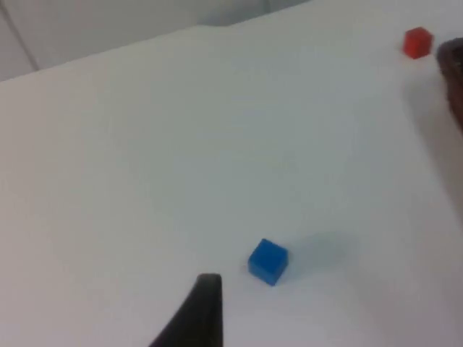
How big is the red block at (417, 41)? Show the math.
Physical span ~ 4.2 cm
Edge pixels: (417, 27), (417, 58)
Span in pixels = 58 - 27 = 31 px
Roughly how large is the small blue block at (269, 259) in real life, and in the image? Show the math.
Physical span ~ 3.7 cm
Edge pixels: (258, 277), (278, 245)
Span in pixels = sqrt((278 - 258)**2 + (277 - 245)**2) = 38 px
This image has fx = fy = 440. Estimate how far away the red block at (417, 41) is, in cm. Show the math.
Depth = focal length * physical span / span in pixels = 440 * 4.2 / 31 = 59.6 cm
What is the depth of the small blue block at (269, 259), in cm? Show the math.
Depth = focal length * physical span / span in pixels = 440 * 3.7 / 38 = 42.8 cm
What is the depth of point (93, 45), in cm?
70.5
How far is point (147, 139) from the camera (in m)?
0.581
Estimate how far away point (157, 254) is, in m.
0.467
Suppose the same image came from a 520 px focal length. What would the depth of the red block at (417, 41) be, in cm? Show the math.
Depth = focal length * physical span / span in pixels = 520 * 4.2 / 31 = 70.5 cm
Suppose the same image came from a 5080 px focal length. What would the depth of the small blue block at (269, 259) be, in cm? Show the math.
Depth = focal length * physical span / span in pixels = 5080 * 3.7 / 38 = 494.6 cm
